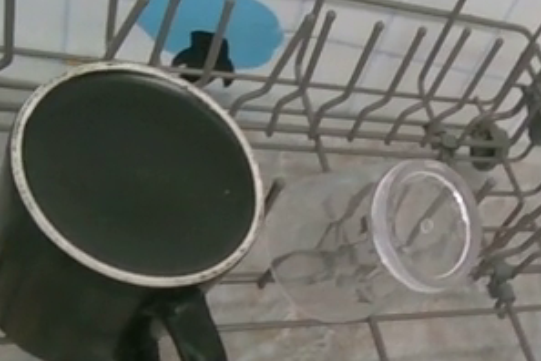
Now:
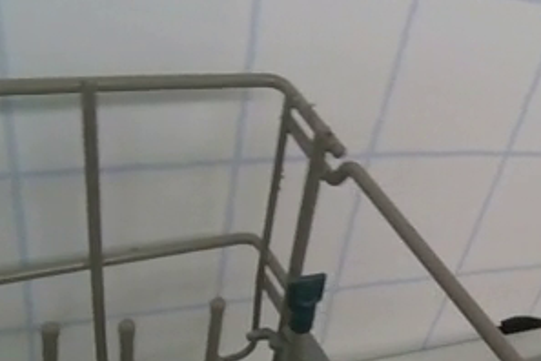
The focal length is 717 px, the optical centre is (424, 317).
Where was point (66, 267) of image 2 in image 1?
[436, 13]
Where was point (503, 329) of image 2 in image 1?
out of view
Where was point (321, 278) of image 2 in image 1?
out of view
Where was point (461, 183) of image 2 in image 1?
out of view
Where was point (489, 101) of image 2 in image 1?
out of view
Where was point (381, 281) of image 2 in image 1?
out of view
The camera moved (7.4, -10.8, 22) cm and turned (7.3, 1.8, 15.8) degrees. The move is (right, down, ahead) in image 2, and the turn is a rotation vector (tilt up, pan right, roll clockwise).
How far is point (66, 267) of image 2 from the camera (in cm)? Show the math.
In image 1: (436, 13)
Lens distortion: small
Corrected for the turn = (436, 13) rotated by (-7.3, -1.8, -15.8) degrees = (346, 125)
Disparity in x = 346 - 66 = 280 px
Pixels from centre = 346 - 424 = -78 px
Depth = (focal length · move right - pixels from centre · move ahead) / disparity = (717 · 7.4 - (-78) · 22) / 280 = (5305.8 - (-1716)) / 280 = 7021.8 / 280 = 25.1 cm
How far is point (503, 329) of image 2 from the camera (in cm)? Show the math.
In image 1: out of view, so can't triangulate
Estimated depth ≈ 45.8 cm
